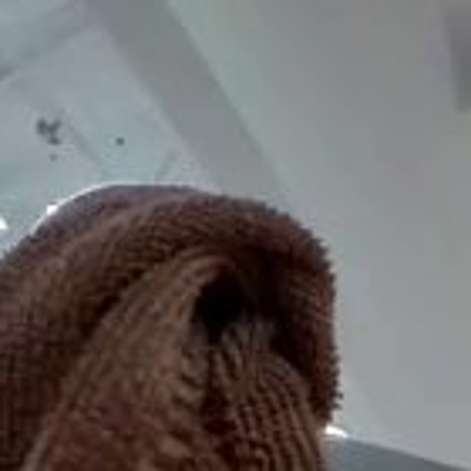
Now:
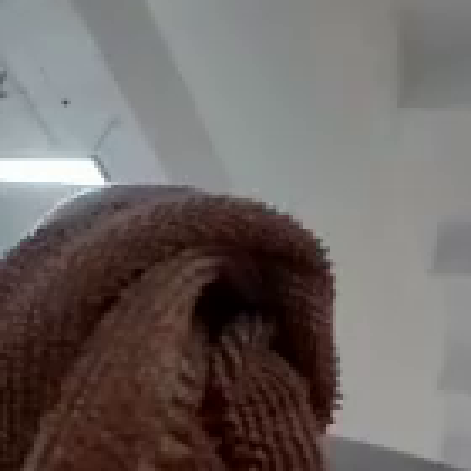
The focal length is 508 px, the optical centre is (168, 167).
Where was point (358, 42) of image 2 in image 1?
[409, 51]
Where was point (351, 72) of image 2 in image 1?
[406, 83]
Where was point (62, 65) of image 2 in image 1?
[114, 105]
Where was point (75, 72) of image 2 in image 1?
[128, 111]
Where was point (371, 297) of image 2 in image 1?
[451, 310]
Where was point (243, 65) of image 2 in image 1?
[298, 94]
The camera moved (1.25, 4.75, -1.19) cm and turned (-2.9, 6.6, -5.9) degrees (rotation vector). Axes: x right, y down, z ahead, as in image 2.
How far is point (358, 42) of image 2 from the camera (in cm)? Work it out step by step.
Same point in image 1: (409, 51)
Lens distortion: too large to triangulate
Depth by eye ≈ 221.8 cm
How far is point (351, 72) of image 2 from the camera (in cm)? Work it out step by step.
Same point in image 1: (406, 83)
Lens distortion: too large to triangulate
Depth by eye ≈ 217.0 cm
